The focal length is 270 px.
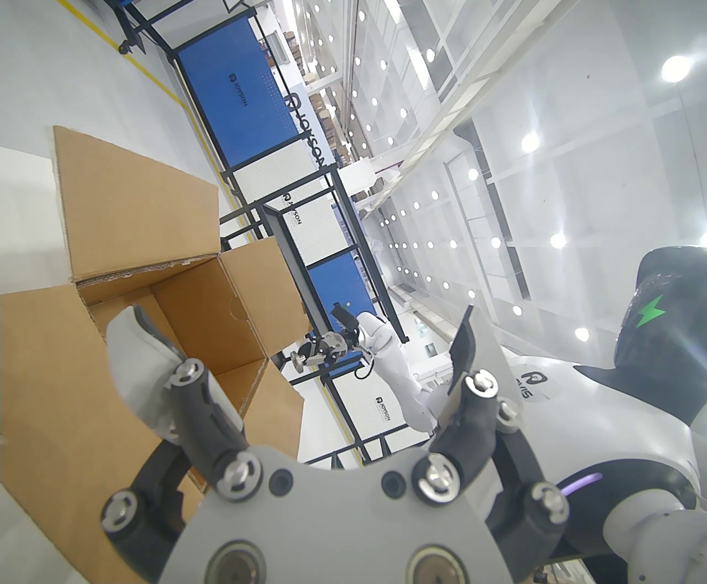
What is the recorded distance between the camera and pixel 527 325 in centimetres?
513.9

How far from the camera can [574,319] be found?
14.101 feet

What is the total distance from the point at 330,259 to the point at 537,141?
151.70 inches

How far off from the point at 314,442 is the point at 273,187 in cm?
283.7

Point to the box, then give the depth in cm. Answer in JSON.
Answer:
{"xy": [111, 233], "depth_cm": 24.6}

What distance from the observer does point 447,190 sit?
544.8 centimetres

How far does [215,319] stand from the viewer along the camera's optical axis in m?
0.467

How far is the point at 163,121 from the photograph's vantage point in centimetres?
215.3

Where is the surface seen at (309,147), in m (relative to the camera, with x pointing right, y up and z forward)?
(-0.344, 1.801, 3.164)

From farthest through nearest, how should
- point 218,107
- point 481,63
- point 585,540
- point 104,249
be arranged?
point 481,63 → point 218,107 → point 585,540 → point 104,249

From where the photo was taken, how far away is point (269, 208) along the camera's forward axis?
1179mm

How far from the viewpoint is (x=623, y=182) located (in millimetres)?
3200

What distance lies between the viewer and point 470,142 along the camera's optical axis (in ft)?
15.967

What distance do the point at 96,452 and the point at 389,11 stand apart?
20.039 feet

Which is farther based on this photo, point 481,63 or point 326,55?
point 326,55

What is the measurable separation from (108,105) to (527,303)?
635.0cm

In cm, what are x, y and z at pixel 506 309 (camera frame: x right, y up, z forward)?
(353.4, -26.4, 544.2)

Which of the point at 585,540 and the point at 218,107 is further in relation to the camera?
the point at 218,107
